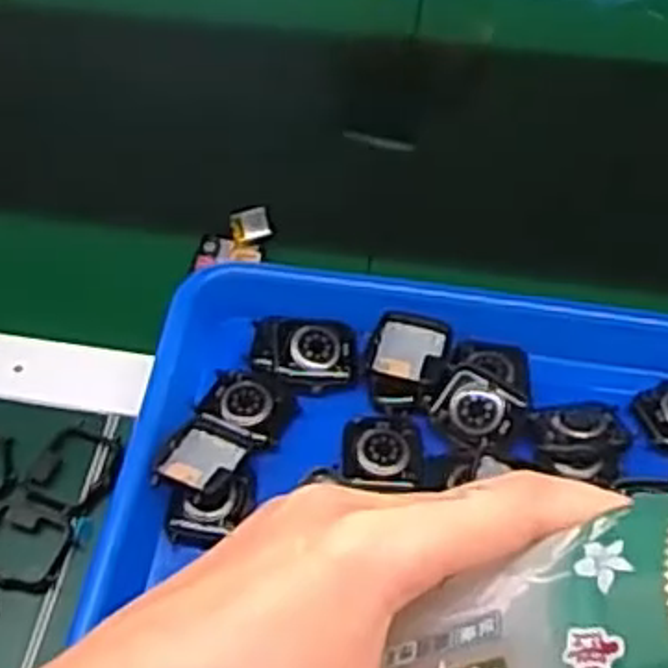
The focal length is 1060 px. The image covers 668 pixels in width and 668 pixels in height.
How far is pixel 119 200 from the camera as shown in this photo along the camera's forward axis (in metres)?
0.874

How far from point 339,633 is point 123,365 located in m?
0.408

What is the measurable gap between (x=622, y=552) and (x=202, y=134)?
0.748 metres

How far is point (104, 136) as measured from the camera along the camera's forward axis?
0.860 meters

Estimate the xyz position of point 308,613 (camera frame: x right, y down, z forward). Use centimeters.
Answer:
(-0.6, 6.1, 22.9)

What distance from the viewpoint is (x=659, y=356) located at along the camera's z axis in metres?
0.524

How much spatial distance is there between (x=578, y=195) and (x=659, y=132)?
13.1 centimetres

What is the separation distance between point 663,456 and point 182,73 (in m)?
0.555

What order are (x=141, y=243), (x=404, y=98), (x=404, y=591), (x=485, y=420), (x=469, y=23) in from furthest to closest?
(x=404, y=98)
(x=141, y=243)
(x=469, y=23)
(x=485, y=420)
(x=404, y=591)

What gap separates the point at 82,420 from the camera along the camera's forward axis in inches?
20.84

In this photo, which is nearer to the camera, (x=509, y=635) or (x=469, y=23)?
(x=509, y=635)

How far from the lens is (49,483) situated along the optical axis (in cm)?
51.0

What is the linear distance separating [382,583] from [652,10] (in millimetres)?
682

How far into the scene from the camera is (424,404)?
0.505 m

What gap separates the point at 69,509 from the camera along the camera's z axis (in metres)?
0.504

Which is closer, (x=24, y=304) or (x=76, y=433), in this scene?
(x=76, y=433)

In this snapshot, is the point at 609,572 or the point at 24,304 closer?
the point at 609,572

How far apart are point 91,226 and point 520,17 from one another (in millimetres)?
372

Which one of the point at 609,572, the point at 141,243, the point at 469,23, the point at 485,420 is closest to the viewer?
the point at 609,572

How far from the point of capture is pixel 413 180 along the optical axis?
1.259 m

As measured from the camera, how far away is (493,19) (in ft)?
2.653

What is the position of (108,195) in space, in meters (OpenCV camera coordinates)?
(-0.185, -0.113, 0.867)

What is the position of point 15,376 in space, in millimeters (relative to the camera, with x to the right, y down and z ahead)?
(-171, 23, 562)
